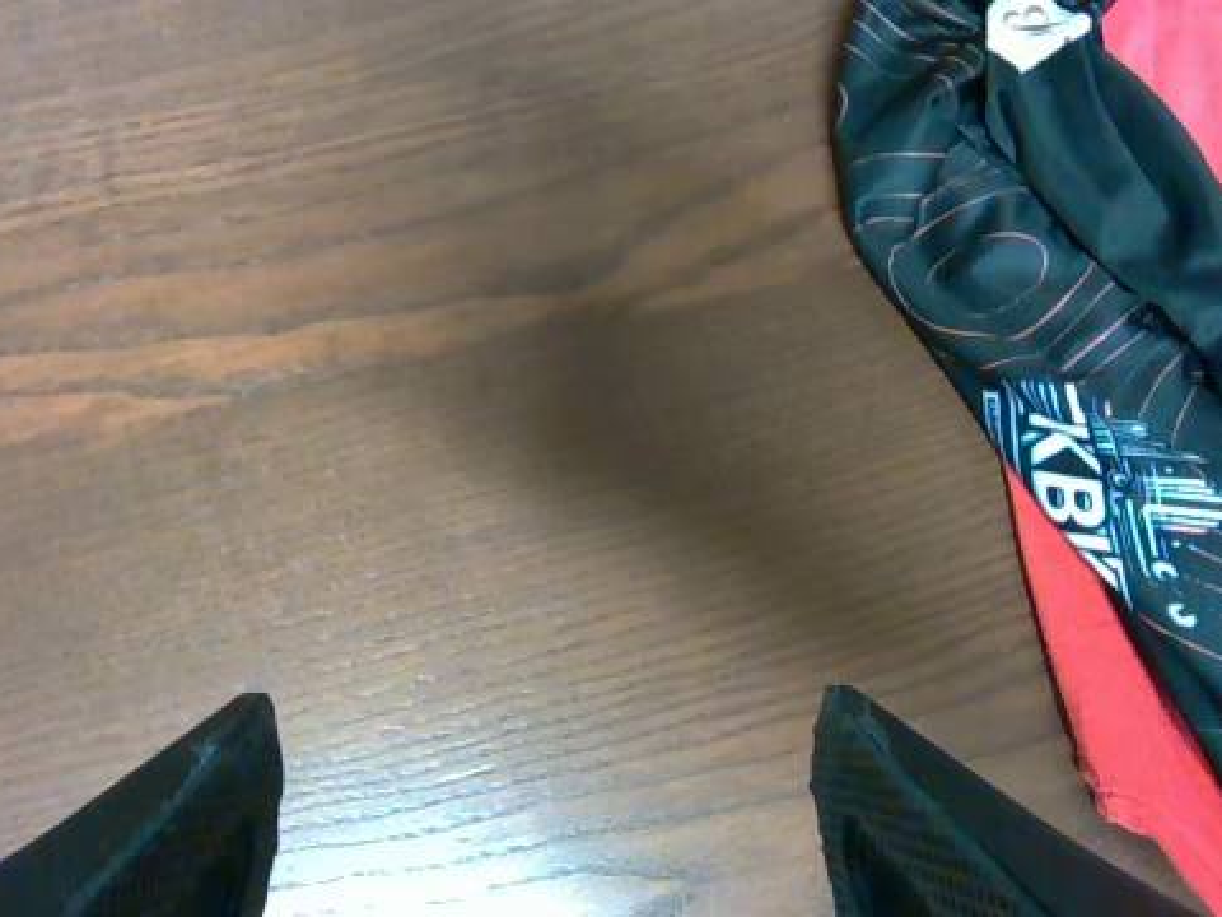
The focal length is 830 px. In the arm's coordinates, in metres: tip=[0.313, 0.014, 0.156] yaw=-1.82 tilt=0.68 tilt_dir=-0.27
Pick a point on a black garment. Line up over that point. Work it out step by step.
Black garment: at (1139, 347)
Where the gripper would land: (533, 699)
Gap right in the picture ≈ 0.182 m
Gap up in the picture ≈ 0.103 m
Picture right, in the arm's axes = (cos(yaw), sin(yaw)) = (cos(-1.82), sin(-1.82)) = (-0.247, -0.969)
Picture up, in the arm's axes = (-sin(yaw), cos(yaw)) = (0.969, -0.247)
Move = gap right * picture right + gap up * picture up = 0.182 * (-0.247, -0.969) + 0.103 * (0.969, -0.247) = (0.055, -0.202) m
Goal = tip + move = (0.313, 0.014) + (0.055, -0.202) = (0.368, -0.188) m
Distance to move = sqrt(0.055^2 + (-0.202)^2) = 0.209 m
Already lined up (within 0.02 m)? 0.209 >= 0.02, so no
